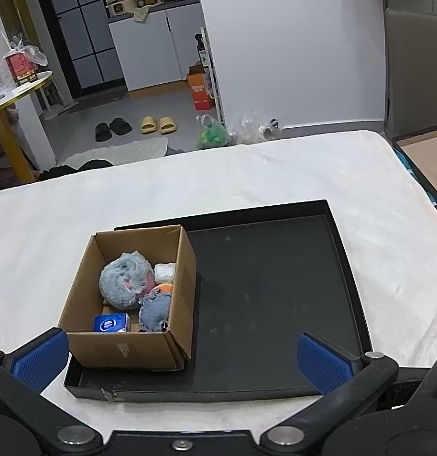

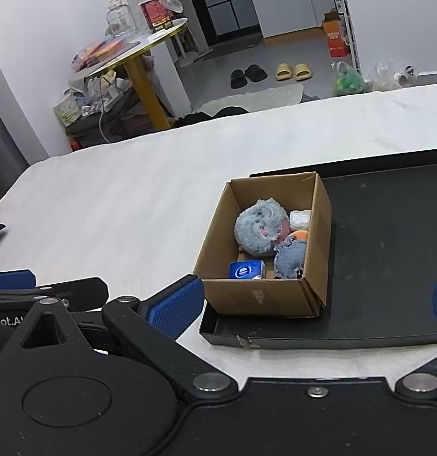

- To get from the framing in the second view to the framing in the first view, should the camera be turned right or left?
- right
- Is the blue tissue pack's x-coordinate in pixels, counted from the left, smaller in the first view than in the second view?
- yes
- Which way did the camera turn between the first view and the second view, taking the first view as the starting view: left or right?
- left
